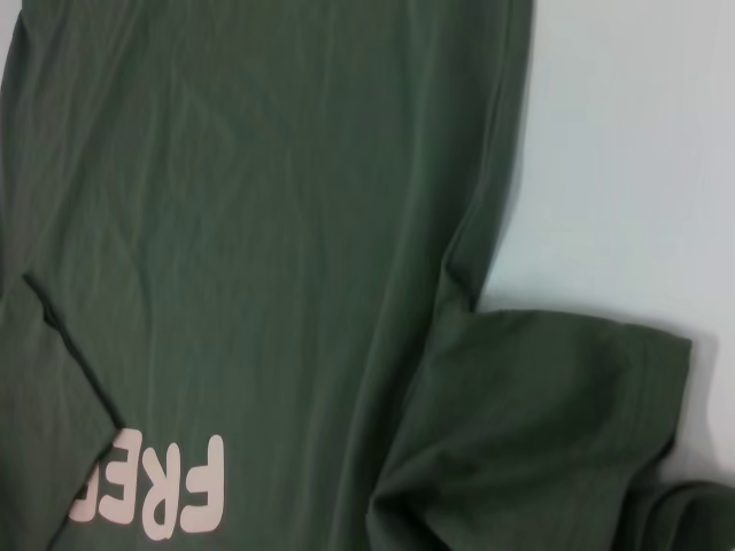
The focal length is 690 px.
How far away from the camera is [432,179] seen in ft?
0.966

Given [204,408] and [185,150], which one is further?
[185,150]

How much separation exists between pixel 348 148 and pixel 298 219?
45 mm

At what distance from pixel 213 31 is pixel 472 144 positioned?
0.226 metres

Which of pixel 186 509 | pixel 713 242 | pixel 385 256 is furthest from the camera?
pixel 186 509

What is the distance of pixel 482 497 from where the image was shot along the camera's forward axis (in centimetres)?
24.8

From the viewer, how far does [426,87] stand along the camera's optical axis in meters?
0.309

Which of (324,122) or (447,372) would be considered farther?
(324,122)

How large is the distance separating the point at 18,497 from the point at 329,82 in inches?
13.69

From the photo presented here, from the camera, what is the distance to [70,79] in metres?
0.550

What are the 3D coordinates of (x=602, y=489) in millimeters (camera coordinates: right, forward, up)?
(72, 222, -67)

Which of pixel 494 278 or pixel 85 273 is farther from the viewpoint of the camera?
pixel 85 273

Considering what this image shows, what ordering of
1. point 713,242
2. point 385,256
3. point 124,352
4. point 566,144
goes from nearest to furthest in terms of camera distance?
point 713,242 → point 566,144 → point 385,256 → point 124,352

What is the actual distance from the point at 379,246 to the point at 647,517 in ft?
0.507

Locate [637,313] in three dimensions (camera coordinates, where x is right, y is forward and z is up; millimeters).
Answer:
(89, 236, -12)

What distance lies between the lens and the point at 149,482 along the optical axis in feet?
1.277

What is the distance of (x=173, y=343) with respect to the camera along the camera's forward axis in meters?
0.399

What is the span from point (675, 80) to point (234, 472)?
25.9 cm

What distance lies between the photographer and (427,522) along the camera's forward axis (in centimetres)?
25.8

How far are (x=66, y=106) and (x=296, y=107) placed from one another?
0.270 metres

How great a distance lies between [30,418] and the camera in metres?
0.483

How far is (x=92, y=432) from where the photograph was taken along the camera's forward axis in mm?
433

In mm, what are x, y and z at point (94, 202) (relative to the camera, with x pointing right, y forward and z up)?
(-195, 488, 53)
